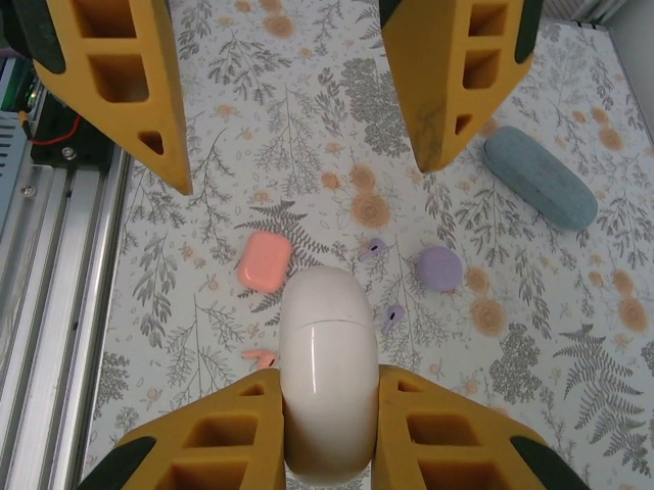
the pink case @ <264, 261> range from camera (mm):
388
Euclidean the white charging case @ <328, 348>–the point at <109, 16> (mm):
86
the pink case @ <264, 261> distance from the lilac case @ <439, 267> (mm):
183
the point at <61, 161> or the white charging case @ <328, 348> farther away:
point at <61, 161>
